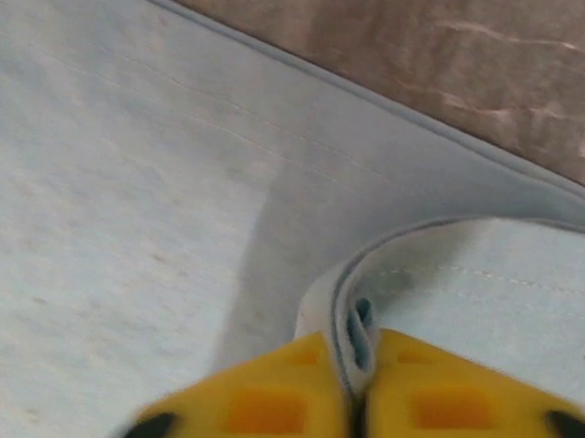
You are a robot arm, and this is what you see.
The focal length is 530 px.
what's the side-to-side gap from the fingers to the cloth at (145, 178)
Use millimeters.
52 millimeters to the left
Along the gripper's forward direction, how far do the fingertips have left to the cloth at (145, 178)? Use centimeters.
Approximately 4.3 centimeters
